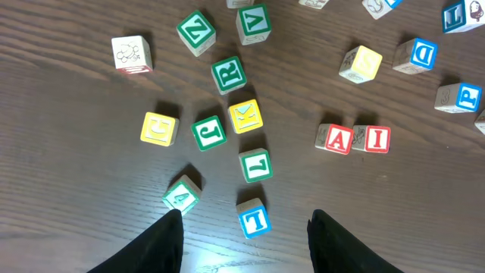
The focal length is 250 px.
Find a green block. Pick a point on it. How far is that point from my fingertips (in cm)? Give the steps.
Where the fingertips would meet: pixel (241, 224), depth: about 9.5 cm
Green block: pixel (208, 130), depth: about 25.6 cm
Forward = object depth - fingertip depth = 25.6 - 9.5 = 16.1 cm
Right of the fingertips: about -3.7 cm
Down from the fingertips: about -4.1 cm
Total distance = sqrt(forward^2 + right^2 + down^2) = sqrt(16.1^2 + (-3.7)^2 + (-4.1)^2) = 17.0 cm
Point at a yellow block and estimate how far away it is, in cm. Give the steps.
Pixel: (246, 118)
Opposite edges: (232, 120), (259, 112)
Apparent size = sqrt((259 - 232)^2 + (120 - 112)^2) = 28 px
Real size: about 3.0 cm
Distance = focal length * real size / apparent size = 250 * 3.0 / 28 = 26.8 cm
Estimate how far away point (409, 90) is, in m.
0.313
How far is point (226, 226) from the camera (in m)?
0.294
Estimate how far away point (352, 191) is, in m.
0.310
